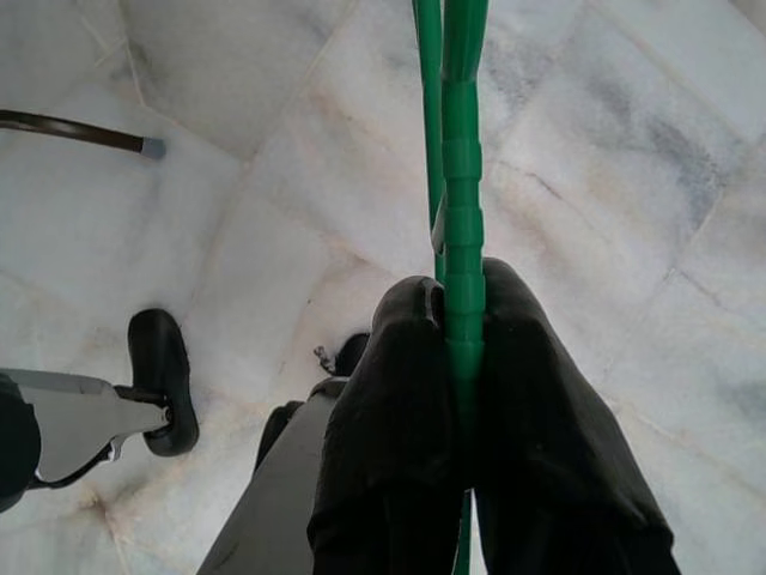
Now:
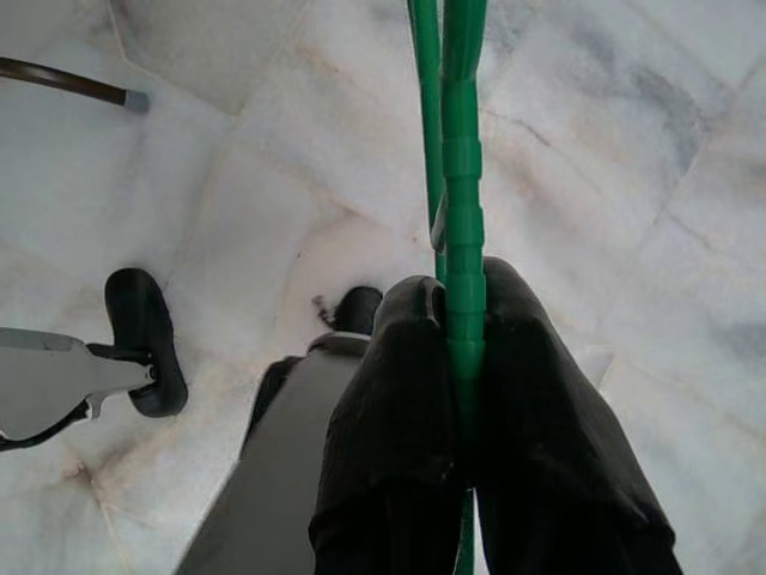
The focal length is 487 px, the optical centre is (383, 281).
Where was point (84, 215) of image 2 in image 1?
[101, 256]
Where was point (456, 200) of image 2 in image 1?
on the gripper
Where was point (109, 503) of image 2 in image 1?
[122, 535]
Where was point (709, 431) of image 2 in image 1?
[712, 486]
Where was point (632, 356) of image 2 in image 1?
[637, 409]
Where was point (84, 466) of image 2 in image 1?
[98, 499]
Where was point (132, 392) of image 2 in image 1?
[147, 433]
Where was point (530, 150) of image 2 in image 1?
[542, 202]
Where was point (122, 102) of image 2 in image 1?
[139, 149]
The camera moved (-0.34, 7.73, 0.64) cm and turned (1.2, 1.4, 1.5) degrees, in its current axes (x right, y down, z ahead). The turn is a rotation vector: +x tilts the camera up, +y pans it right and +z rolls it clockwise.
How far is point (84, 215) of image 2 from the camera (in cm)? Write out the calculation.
Match in image 1: (101, 256)
Lens distortion: small
With the camera's turn undone = (101, 256) rotated by (-1.2, -1.4, -1.5) degrees = (85, 274)
Parallax in y = 274 - 215 = 59 px
Pixels from centre = 274 - 281 = -7 px
Depth = (focal length * move down - pixels from centre * move ahead) / parallax = (487 * 7.73 - (-7) * 0.64) / 59 = (3764.51 - (-4.48)) / 59 = 3768.99 / 59 = 63.9 cm
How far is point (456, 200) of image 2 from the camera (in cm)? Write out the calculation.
Match in image 1: it moves with the camera, so can't triangulate
Estimated depth: about 6.7 cm
